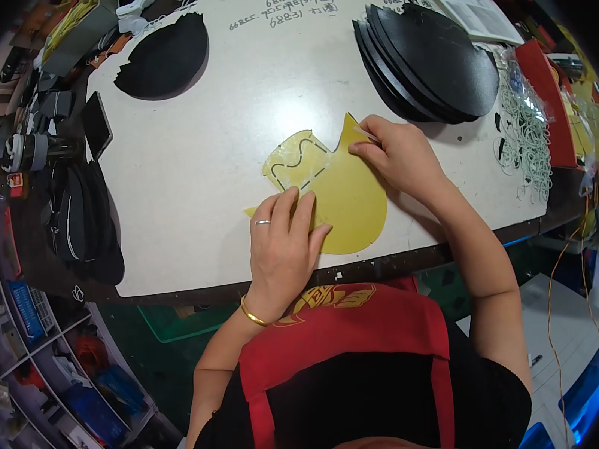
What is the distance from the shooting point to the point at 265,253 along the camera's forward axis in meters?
0.264

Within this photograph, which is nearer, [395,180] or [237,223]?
[395,180]

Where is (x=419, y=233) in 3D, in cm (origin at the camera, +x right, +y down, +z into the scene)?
(17.6, 1.0, 30.4)

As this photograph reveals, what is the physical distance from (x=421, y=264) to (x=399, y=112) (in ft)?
0.753

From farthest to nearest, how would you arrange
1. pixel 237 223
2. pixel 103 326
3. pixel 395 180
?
pixel 103 326 > pixel 237 223 > pixel 395 180

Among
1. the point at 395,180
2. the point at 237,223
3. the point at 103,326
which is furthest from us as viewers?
the point at 103,326

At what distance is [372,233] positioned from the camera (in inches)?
12.20

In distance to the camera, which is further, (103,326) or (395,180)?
(103,326)

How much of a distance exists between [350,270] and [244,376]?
20.9 cm

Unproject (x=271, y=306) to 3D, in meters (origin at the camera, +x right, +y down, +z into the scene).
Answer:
(-0.035, 0.103, 0.272)

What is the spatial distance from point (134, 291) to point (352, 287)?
0.416 m

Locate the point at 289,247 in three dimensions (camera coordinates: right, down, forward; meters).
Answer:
(-0.011, 0.026, 0.258)

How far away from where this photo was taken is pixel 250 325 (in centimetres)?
28.1

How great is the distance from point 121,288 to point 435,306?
55.2 centimetres

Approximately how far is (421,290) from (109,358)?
7.112 feet

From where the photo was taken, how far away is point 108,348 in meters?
1.156

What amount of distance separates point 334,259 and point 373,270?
6.4cm

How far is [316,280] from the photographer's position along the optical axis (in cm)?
33.5

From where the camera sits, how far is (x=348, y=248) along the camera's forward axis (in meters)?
0.317

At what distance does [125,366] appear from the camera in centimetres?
120.9

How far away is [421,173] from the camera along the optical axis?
21.9 centimetres

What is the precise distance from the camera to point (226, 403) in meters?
0.192
